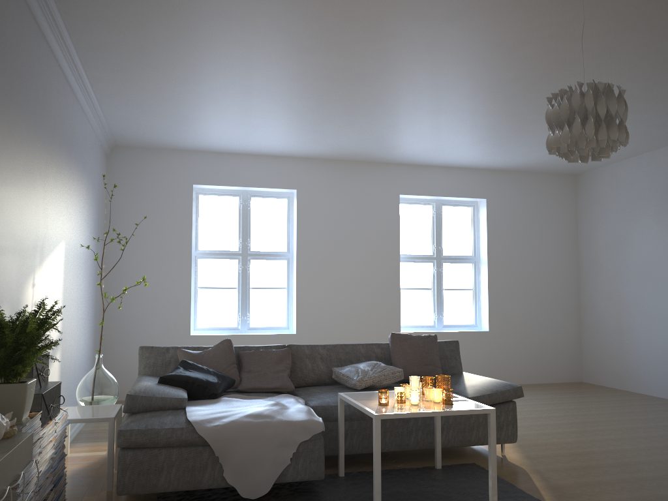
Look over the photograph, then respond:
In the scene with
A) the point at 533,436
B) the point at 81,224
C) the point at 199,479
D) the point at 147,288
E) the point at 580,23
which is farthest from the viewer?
the point at 147,288

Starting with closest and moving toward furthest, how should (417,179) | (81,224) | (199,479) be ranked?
(199,479) → (81,224) → (417,179)

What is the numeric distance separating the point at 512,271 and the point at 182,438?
18.3 ft

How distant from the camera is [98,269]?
233 inches

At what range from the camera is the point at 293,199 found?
7067mm

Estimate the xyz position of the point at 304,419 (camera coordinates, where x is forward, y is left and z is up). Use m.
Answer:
(3.19, 0.16, -0.88)

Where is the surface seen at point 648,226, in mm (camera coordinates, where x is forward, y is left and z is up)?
(6665, -3619, 380)

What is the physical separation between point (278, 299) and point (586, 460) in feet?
13.2

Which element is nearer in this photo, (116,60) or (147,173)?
(116,60)

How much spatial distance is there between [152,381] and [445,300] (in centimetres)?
468

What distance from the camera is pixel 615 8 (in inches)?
134

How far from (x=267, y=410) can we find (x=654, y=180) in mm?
5512

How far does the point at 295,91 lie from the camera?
15.5ft

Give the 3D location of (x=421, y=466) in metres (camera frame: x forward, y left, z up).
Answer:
(3.77, -0.57, -1.35)

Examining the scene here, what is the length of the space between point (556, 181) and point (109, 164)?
5675 millimetres

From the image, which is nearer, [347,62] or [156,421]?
[156,421]

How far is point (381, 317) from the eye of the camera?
7.07m

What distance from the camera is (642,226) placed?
6741mm

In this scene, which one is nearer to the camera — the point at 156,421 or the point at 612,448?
the point at 156,421

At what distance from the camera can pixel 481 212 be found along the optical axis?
7.64 meters

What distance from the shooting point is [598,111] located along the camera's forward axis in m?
2.53

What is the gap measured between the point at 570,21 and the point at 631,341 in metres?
4.62

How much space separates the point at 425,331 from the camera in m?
7.39
